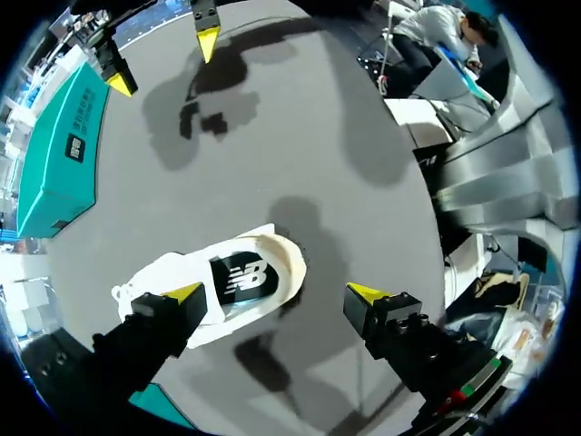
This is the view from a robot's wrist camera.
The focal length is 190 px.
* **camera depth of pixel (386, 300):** 70mm
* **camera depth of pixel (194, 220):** 253mm
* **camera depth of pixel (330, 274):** 257mm
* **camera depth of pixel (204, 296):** 97mm
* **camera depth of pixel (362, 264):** 260mm
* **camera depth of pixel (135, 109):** 264mm
